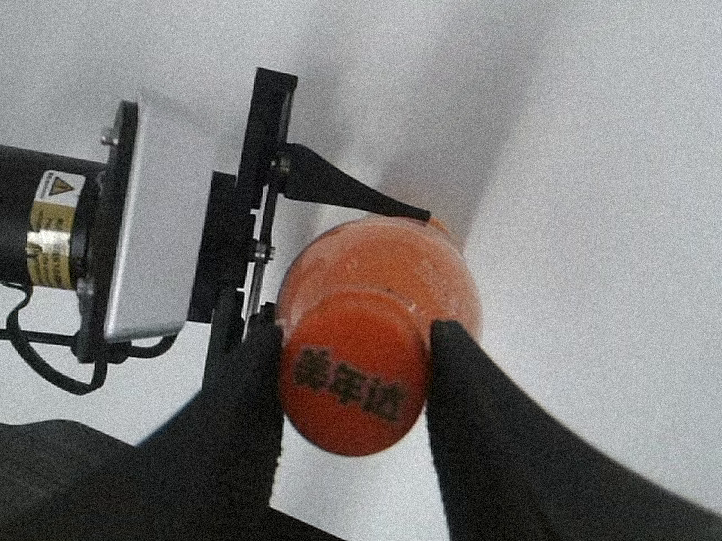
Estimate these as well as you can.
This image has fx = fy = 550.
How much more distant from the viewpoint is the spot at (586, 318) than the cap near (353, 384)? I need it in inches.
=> about 8.7 inches
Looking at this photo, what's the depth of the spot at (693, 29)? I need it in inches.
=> about 11.9 inches
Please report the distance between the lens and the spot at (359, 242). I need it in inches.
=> about 6.1 inches
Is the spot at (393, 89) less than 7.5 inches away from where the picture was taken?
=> no
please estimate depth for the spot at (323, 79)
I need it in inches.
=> about 13.2 inches
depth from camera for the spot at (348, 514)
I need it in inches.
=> about 14.0 inches
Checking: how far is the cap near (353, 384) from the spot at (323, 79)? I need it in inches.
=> about 10.5 inches
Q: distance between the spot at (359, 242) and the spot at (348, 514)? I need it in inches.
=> about 10.4 inches
